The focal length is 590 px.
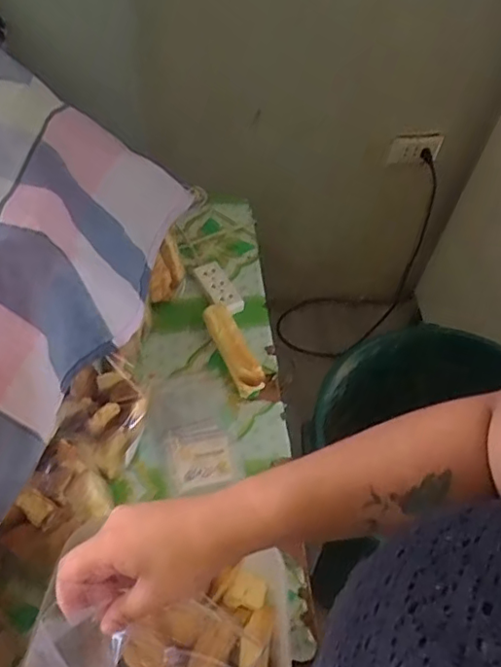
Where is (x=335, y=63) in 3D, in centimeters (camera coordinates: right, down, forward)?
(14.4, -45.9, 102.3)

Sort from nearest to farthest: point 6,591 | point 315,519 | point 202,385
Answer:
1. point 315,519
2. point 6,591
3. point 202,385

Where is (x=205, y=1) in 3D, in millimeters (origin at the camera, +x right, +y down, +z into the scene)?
(-66, -490, 885)

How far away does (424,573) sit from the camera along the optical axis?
25.3 centimetres

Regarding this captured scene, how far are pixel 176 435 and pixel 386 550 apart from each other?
54.6cm

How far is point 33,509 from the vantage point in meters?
0.607

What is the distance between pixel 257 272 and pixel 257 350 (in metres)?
0.141

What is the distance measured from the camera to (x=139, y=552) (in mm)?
344

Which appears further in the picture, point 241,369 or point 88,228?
point 241,369

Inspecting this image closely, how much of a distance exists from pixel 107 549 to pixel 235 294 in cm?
61.7

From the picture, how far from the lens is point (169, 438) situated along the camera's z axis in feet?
2.632

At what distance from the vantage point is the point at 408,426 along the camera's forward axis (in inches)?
15.62

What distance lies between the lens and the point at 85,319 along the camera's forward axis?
1.928ft

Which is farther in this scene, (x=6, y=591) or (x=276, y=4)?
(x=276, y=4)

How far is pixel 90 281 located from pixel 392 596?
1.402 feet

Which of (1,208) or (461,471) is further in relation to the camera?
(1,208)

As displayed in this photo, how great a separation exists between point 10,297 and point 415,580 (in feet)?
1.289

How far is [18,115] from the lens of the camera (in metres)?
0.608

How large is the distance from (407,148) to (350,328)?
0.472 metres

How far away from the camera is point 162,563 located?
1.116ft

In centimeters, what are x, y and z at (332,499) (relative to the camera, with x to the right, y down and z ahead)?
(5.1, 10.3, 36.6)

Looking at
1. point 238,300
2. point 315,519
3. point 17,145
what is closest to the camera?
point 315,519

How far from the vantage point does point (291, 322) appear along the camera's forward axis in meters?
1.592
